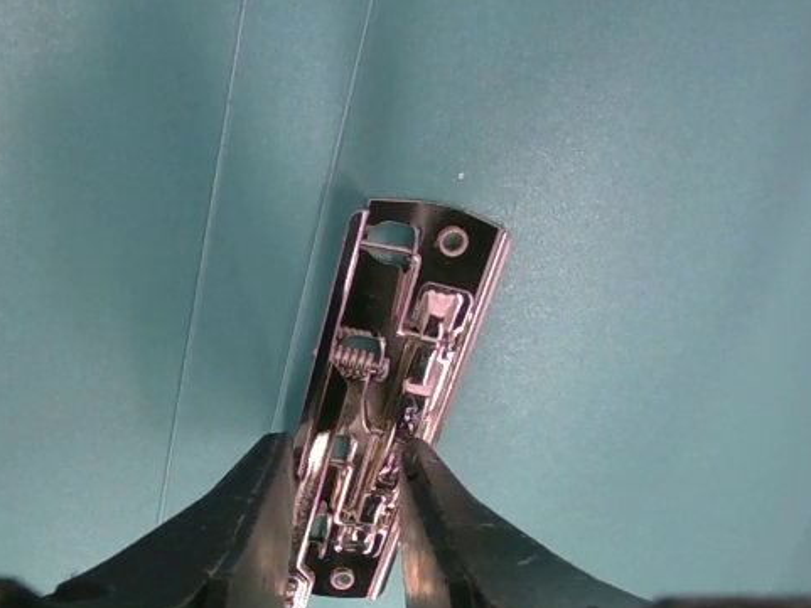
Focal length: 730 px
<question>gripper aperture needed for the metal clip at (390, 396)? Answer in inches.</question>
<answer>The metal clip at (390, 396): about 1.1 inches.</answer>
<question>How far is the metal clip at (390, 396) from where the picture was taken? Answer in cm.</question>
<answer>14.9 centimetres from the camera.</answer>
